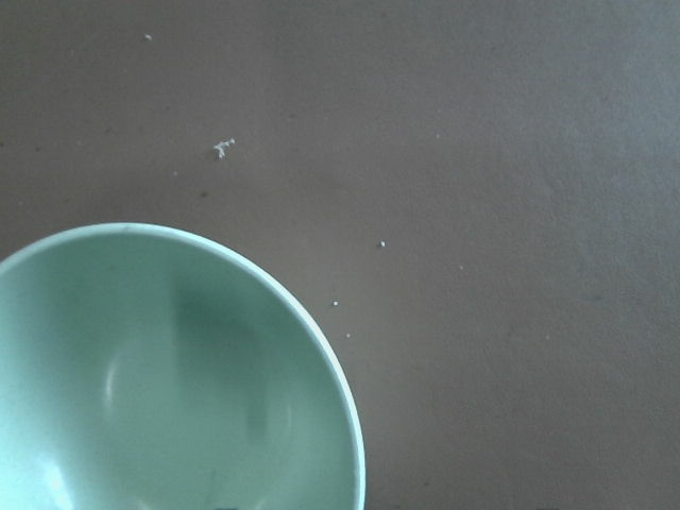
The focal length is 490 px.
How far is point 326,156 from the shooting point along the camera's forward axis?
18.8 cm

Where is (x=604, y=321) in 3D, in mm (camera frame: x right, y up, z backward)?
(95, -25, -178)

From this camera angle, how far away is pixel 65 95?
20.0cm

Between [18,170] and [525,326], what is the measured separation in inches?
8.32

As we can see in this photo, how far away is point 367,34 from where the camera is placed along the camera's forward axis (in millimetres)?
186

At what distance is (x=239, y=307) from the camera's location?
0.18 metres

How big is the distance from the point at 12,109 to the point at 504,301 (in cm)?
21.2

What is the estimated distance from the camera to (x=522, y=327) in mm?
181

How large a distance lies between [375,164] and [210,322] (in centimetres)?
8.6

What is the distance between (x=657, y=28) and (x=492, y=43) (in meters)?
0.06

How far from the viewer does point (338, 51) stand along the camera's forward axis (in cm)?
18.7

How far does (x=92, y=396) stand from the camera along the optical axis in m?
0.19

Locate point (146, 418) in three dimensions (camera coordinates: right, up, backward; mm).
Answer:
(-76, -64, -192)

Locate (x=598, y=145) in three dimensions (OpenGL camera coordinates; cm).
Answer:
(9.3, 3.9, -17.8)

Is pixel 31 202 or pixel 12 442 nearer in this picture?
pixel 12 442

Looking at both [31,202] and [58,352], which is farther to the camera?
[31,202]

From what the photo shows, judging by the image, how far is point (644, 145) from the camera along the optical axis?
6.92 inches

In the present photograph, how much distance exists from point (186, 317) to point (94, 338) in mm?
34

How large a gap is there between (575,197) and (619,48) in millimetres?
56

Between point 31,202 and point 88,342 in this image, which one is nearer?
point 88,342

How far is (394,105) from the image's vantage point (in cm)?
18.5
